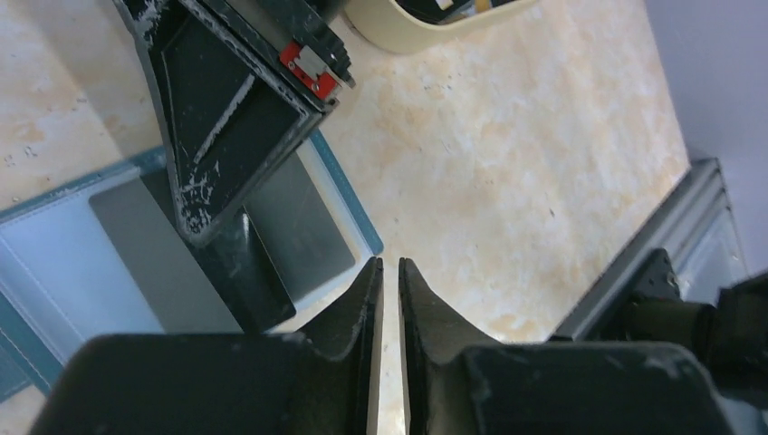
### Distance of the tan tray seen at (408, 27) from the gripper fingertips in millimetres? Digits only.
139

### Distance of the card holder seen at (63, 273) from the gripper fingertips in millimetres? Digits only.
125

